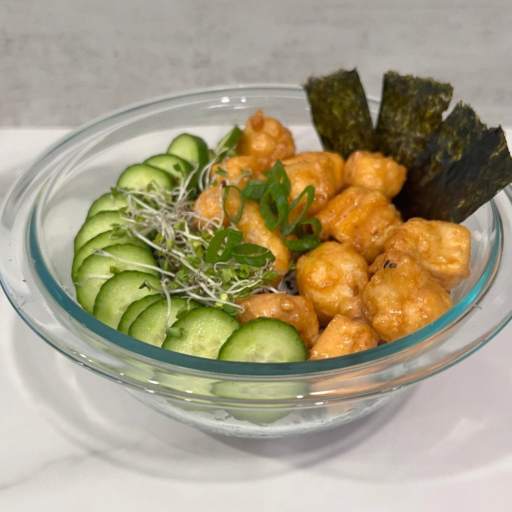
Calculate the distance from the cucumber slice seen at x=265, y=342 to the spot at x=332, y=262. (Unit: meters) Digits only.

0.069

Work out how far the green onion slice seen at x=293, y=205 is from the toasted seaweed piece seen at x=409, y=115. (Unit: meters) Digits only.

0.074

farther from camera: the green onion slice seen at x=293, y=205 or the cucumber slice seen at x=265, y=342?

green onion slice

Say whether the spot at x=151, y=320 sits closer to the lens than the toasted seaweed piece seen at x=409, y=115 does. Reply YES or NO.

YES.

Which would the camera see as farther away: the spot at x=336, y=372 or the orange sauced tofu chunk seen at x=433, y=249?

orange sauced tofu chunk seen at x=433, y=249

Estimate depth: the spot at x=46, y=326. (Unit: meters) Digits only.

0.363

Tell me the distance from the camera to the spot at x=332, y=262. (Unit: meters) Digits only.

0.409

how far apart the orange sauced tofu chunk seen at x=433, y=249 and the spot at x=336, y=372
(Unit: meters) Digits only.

0.095

